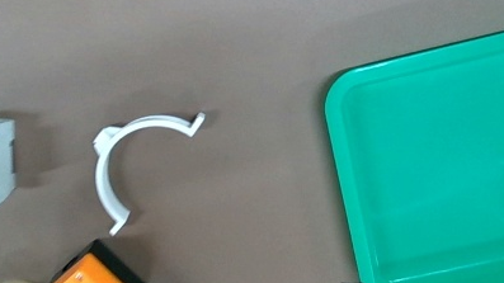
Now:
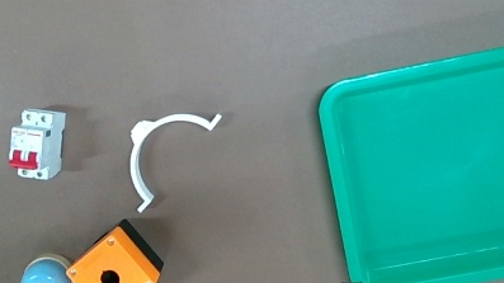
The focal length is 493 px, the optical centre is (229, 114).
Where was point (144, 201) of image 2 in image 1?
[116, 222]
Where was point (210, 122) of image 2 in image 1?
[190, 125]
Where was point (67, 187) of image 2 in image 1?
[25, 206]
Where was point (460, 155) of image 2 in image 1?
[494, 149]
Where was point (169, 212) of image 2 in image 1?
[149, 229]
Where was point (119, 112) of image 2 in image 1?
[79, 115]
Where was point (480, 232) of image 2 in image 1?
out of view
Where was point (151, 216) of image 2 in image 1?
[128, 234]
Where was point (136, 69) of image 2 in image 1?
[94, 62]
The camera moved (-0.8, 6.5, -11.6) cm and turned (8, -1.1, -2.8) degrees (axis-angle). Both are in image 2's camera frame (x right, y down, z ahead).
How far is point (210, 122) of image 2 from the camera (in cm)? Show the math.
Match in image 1: (190, 125)
Lens distortion: small
With the camera's turn undone = (190, 125) rotated by (-8, 1.1, 2.8) degrees = (197, 193)
Shift in y = 193 - 122 = 71 px
Pixels from centre = 193 - 114 = 79 px
Depth = (focal length × move down - pixels from centre × move ahead) / shift = (493 × 6.5 - 79 × (-11.6)) / 71 = (3204.5 - (-916.4)) / 71 = 4120.9 / 71 = 58.0 cm
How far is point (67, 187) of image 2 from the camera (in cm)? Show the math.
Match in image 1: (25, 206)
Lens distortion: small
With the camera's turn undone = (25, 206) rotated by (-8, 1.1, 2.8) degrees = (23, 268)
Shift in y = 268 - 187 = 81 px
Pixels from centre = 268 - 114 = 154 px
Depth = (focal length × move down - pixels from centre × move ahead) / shift = (493 × 6.5 - 154 × (-11.6)) / 81 = (3204.5 - (-1786.4)) / 81 = 4990.9 / 81 = 61.6 cm
